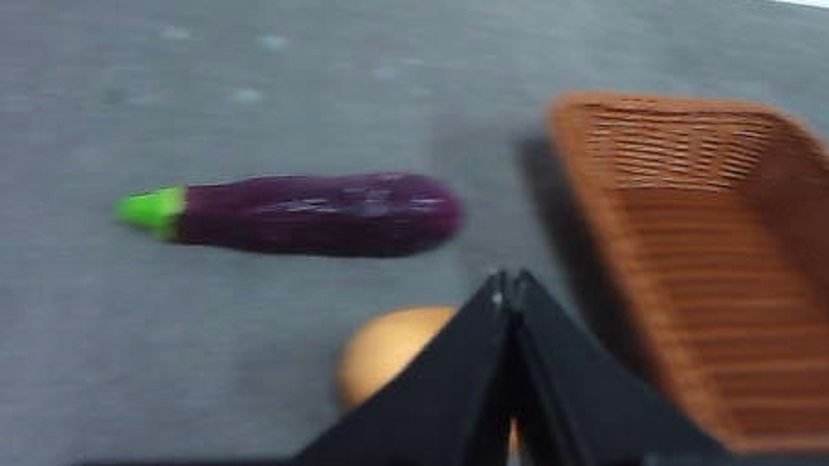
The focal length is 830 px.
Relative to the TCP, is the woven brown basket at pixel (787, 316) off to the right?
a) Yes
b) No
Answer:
a) Yes
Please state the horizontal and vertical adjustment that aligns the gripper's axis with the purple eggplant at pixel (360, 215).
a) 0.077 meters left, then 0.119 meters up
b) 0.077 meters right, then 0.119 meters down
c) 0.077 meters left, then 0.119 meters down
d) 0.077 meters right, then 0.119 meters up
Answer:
c) 0.077 meters left, then 0.119 meters down
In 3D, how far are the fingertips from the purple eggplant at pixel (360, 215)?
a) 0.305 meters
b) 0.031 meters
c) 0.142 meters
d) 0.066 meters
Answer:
a) 0.305 meters
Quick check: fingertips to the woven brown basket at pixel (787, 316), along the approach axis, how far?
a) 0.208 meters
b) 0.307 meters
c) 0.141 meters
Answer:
b) 0.307 meters
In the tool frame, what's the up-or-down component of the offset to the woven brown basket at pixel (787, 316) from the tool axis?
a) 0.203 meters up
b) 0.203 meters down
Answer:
b) 0.203 meters down
